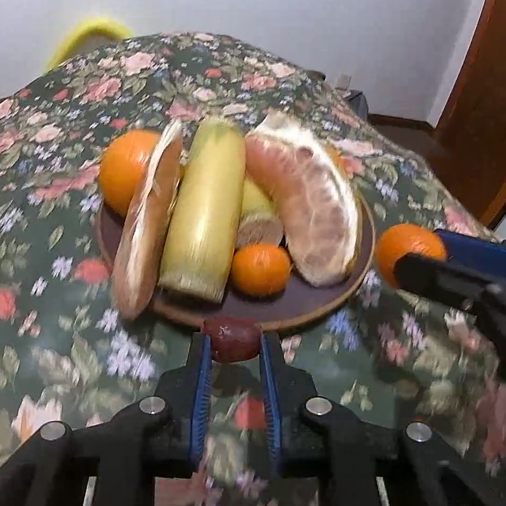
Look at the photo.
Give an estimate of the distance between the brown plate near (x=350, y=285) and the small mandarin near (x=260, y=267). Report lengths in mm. It's about 57 millimeters.
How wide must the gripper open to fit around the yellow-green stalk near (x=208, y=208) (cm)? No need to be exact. About 4 centimeters, judging by the image.
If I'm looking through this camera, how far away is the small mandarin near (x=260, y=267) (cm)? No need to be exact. Approximately 17 centimeters.
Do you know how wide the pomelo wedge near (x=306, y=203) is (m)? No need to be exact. I'd estimate 0.05 meters.
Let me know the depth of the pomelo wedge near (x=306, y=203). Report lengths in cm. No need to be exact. Estimated at 19 centimeters.
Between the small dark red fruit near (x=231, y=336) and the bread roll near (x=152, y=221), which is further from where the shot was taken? Looks like the bread roll.
